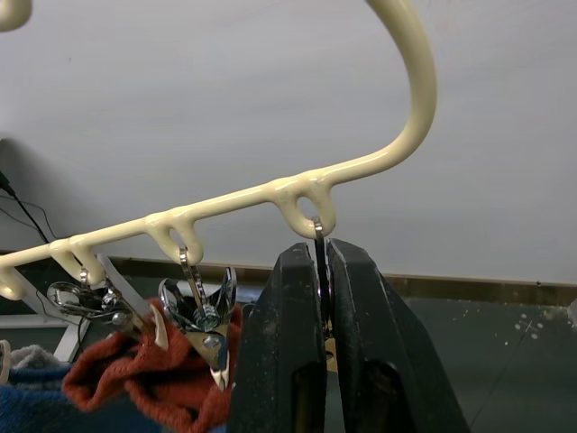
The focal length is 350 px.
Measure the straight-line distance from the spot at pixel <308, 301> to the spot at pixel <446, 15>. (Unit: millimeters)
My estimate is 715 mm.
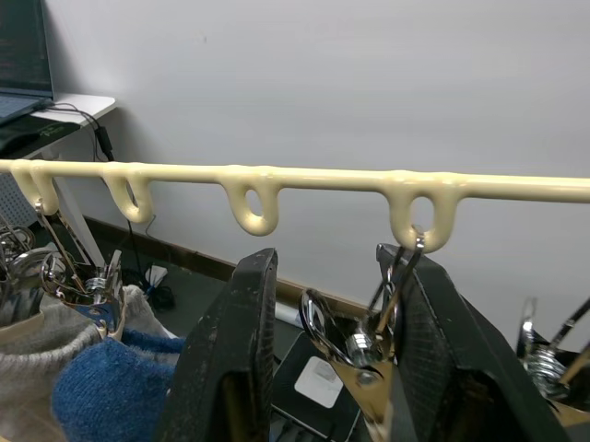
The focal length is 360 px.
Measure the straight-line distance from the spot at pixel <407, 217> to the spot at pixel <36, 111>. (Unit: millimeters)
My estimate is 1119 mm.
